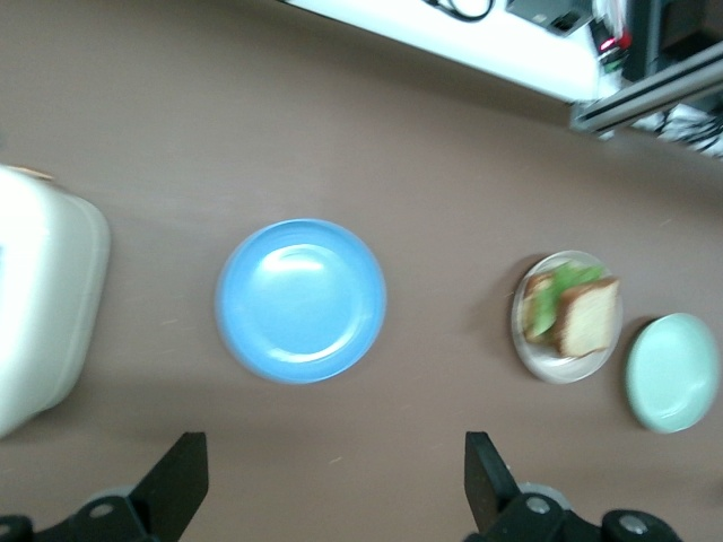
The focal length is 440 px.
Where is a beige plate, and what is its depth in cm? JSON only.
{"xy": [556, 369], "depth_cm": 66.8}
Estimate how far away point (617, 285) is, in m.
0.622
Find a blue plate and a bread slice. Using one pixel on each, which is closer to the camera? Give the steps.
Blue plate: pixel (302, 293), depth ≈ 54.7 cm
Bread slice: pixel (583, 330), depth ≈ 61.1 cm
Comparison: 54.7 < 61.1
Closer: blue plate
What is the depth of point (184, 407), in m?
0.507
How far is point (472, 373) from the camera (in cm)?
63.5
